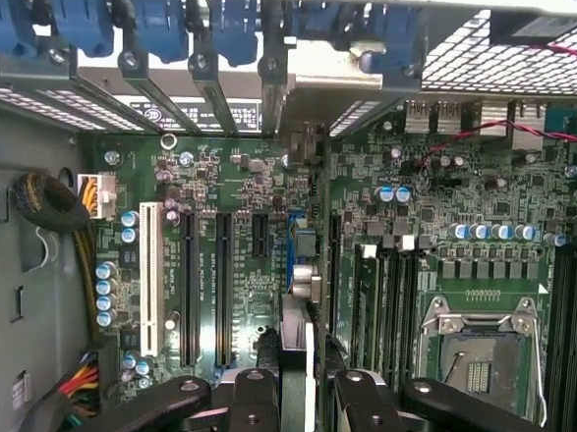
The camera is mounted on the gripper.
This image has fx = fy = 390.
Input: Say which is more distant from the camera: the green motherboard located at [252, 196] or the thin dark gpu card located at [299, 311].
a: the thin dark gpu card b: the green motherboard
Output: b
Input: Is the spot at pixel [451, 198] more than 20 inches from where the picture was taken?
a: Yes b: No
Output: b
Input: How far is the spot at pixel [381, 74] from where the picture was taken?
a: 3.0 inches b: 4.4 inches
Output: b
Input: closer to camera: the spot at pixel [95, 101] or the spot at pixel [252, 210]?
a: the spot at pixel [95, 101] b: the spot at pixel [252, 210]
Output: a
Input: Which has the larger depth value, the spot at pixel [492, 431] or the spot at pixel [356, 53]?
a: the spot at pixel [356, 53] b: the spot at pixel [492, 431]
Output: a
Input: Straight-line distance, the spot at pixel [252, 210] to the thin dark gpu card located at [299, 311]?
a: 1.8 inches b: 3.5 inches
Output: b
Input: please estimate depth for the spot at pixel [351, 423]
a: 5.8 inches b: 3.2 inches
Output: b
